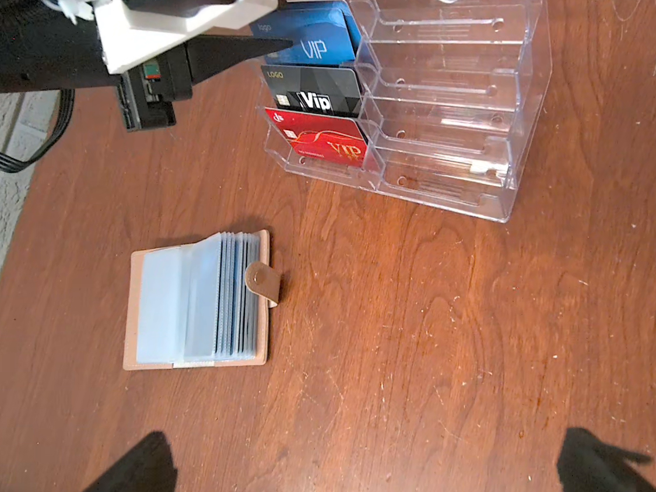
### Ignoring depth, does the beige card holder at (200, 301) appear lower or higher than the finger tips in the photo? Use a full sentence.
In the photo, the beige card holder at (200, 301) appears higher than the finger tips.

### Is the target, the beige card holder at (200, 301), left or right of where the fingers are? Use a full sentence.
With the gripper as reference, the beige card holder at (200, 301) sits to the left.

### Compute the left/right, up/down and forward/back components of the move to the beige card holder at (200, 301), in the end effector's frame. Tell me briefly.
Go 14.2 cm left, 10.8 cm down and 20.5 cm forward.

